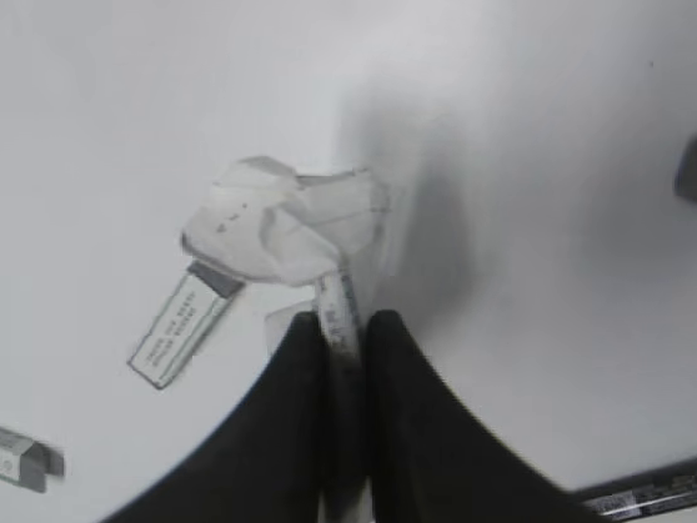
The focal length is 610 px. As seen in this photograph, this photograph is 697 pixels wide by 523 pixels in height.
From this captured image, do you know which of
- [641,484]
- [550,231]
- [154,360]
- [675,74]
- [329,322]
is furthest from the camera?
[154,360]

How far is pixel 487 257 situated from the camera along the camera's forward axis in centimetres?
17.0

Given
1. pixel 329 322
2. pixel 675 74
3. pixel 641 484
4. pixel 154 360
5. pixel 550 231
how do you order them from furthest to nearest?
pixel 154 360 → pixel 641 484 → pixel 550 231 → pixel 675 74 → pixel 329 322

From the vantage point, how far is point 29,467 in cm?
24.7

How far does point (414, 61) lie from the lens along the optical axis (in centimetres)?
15.4

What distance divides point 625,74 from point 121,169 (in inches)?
5.69

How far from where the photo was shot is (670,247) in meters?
0.157

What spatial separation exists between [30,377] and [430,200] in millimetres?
170

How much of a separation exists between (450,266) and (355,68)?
61 millimetres

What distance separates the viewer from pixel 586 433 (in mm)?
184

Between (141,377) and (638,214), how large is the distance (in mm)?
170

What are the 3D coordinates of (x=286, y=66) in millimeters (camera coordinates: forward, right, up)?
(164, -17, 53)

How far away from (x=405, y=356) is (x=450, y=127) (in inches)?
3.13

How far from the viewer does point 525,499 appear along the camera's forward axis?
0.064 m

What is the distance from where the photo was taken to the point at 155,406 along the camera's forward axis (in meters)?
0.226

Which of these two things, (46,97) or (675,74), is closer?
(675,74)

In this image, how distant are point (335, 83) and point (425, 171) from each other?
3.4cm

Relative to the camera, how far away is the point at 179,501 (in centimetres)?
6.5

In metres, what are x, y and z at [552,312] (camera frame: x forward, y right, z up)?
(0.172, 0.057, -0.014)

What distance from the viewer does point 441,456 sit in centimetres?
7.4

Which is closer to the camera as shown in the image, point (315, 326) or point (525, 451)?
point (315, 326)

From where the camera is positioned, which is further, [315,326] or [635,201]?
[635,201]

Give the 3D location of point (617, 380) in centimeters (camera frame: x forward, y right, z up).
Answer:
(17.5, 7.6, -3.3)
